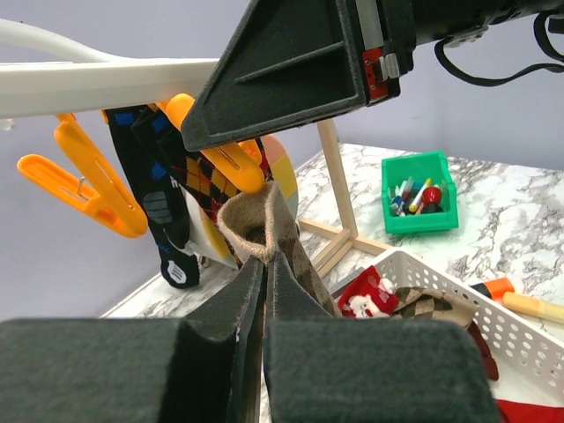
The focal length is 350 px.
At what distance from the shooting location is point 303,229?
2.396 ft

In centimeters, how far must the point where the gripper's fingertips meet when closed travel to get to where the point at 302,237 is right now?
57.0

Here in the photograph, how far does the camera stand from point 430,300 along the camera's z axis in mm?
443

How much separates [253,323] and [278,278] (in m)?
0.04

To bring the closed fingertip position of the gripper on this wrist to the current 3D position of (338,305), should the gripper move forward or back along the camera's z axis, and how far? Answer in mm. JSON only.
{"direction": "forward", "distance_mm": 312}

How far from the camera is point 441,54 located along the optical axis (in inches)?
6.53

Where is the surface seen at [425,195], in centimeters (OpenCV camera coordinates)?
(26.8, -4.0, 65.9)

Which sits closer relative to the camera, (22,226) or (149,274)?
(22,226)

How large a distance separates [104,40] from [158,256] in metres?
0.43

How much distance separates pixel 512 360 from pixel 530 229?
0.874ft

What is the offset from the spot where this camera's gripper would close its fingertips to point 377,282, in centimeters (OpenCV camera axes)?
(13.2, 7.1, 31.9)

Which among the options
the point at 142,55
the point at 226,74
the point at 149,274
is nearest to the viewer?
the point at 226,74

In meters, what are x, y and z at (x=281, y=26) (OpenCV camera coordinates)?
(-0.001, -0.079, 0.143)

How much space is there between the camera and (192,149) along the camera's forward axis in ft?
0.52

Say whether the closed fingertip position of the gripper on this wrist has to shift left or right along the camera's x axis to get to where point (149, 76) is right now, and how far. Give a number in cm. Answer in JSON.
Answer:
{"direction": "left", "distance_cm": 5.4}

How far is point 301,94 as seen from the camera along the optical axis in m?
0.15

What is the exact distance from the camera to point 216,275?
2.282 feet

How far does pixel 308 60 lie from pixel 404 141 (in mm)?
850

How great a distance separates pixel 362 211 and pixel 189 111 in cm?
61.4

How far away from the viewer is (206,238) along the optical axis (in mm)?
548

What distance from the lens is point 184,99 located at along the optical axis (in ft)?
0.53

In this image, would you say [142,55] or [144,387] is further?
[142,55]

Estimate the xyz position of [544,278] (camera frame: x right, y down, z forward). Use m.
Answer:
(0.371, 0.089, 0.488)

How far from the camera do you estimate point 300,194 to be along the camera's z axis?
0.86 meters

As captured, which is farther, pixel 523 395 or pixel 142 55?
pixel 142 55

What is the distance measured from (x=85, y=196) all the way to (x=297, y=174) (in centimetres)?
80.9

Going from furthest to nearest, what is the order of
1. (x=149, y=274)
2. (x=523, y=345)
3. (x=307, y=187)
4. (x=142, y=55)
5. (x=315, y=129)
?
(x=315, y=129), (x=307, y=187), (x=149, y=274), (x=142, y=55), (x=523, y=345)
